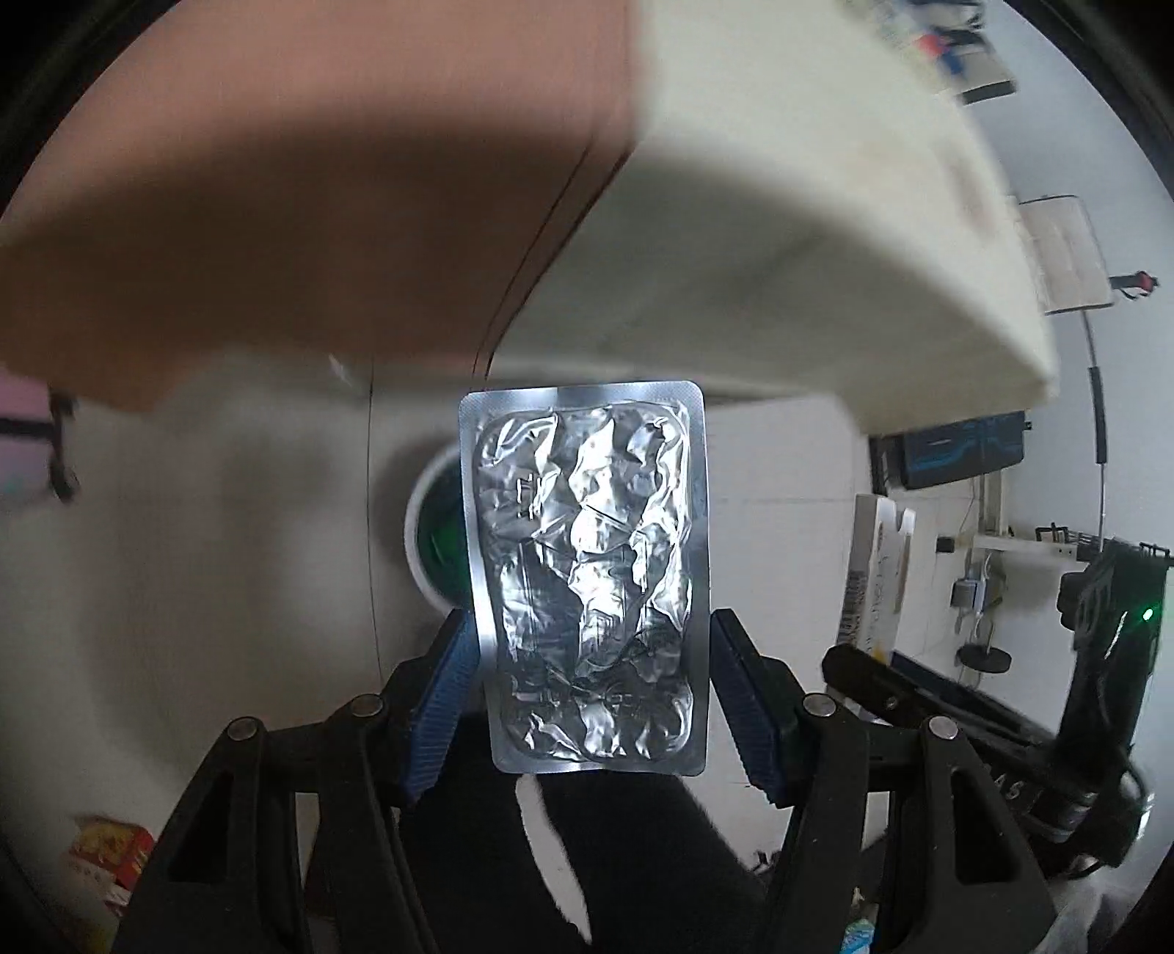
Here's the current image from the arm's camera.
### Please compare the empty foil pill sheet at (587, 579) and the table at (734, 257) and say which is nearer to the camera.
Going with the empty foil pill sheet.

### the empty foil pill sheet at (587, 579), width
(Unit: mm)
I'd say 69 mm.

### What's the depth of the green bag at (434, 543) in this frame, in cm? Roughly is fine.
I'd estimate 61 cm.

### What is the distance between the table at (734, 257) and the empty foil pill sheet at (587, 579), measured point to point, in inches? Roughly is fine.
About 7 in, straight-line.

